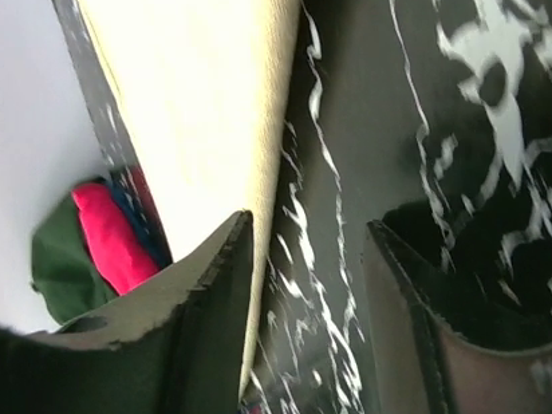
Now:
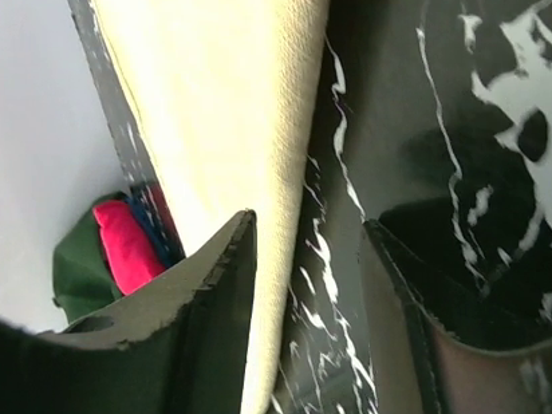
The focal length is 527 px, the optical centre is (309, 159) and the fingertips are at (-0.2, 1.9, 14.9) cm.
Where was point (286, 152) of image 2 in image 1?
[263, 115]
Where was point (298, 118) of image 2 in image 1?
[275, 82]
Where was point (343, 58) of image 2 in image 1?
[317, 20]
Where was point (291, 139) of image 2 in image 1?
[269, 102]
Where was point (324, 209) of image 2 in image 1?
[301, 175]
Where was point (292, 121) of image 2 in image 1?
[270, 84]
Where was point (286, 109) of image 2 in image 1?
[264, 72]
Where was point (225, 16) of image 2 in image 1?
out of view
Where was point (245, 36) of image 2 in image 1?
[224, 5]
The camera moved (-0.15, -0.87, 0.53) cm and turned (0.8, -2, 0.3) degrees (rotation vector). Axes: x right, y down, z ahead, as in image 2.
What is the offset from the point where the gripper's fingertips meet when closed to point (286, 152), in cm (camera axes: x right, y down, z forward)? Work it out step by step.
In image 1: (263, 115)
Lens distortion: small
Without the rotation = (263, 115) rotated by (-0.8, 2, -0.3) degrees = (281, 123)
Disparity in y = 123 - 152 = -29 px
Pixels from centre = 123 - 159 = -36 px
Depth = (focal length * move down - pixels from centre * move ahead) / disparity = (527 * (-0.87) - (-36) * 0.53) / (-29) = (-458.49 - (-19.08)) / (-29) = -439.41 / (-29) = 15.2 cm
Right of the camera = (x - centre x) * depth / focal length = (286 - 309) * 15.2 / 527 = -0.7 cm
Down from the camera = (y - centre y) * depth / focal length = (152 - 159) * 15.2 / 527 = -0.2 cm
Offset = (right, down, depth) - fingertips = (-0.7, -0.2, 15.2) - (-0.2, 1.9, 14.9) = (-0.5, -2.1, 0.3) cm
Between the fingers? no
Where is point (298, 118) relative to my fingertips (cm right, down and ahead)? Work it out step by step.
In image 1: (275, 82)
Lens distortion: small
Without the rotation = (275, 82) rotated by (-0.8, 2, -0.3) degrees = (293, 90)
Disparity in y = 90 - 118 = -28 px
Pixels from centre = 90 - 159 = -69 px
Depth = (focal length * move down - pixels from centre * move ahead) / disparity = (527 * (-0.87) - (-69) * 0.53) / (-28) = (-458.49 - (-36.57)) / (-28) = -421.92 / (-28) = 15.1 cm
Right of the camera = (x - centre x) * depth / focal length = (298 - 309) * 15.1 / 527 = -0.3 cm
Down from the camera = (y - centre y) * depth / focal length = (118 - 159) * 15.1 / 527 = -1.2 cm
Offset = (right, down, depth) - fingertips = (-0.3, -1.2, 15.1) - (-0.2, 1.9, 14.9) = (-0.1, -3.1, 0.2) cm
Between the fingers? no
